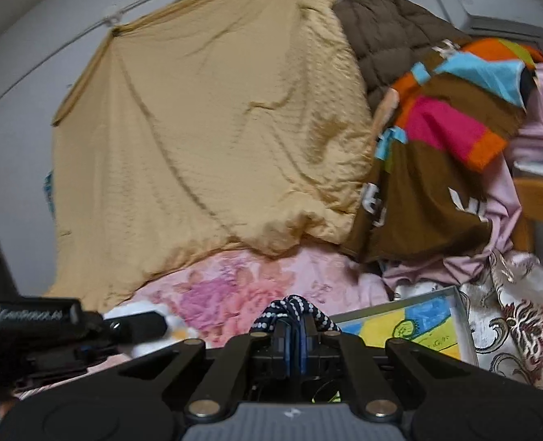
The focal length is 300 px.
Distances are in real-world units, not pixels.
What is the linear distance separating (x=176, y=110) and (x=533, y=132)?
0.954 meters

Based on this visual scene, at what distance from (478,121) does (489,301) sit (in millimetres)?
255

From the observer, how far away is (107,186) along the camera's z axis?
2.851 ft

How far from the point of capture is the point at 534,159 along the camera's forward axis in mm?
309

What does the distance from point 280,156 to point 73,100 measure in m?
0.949

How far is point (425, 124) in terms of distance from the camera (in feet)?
1.323

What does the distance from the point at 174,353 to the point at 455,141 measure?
428 mm

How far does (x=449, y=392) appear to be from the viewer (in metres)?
0.051

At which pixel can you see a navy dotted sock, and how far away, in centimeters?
(295, 311), 13.5 centimeters

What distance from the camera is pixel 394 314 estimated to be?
0.395 metres

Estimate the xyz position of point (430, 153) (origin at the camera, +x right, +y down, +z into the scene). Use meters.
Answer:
(0.231, -0.104, 0.395)

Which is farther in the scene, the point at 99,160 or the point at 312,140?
the point at 99,160

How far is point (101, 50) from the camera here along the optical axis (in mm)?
989

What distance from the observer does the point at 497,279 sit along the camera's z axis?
11.15 inches

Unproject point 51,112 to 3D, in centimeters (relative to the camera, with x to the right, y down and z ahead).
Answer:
(-100.3, -51.0, 104.1)

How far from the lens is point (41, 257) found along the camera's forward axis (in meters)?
1.125

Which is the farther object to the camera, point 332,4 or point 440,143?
point 332,4

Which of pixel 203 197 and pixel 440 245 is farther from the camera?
pixel 203 197
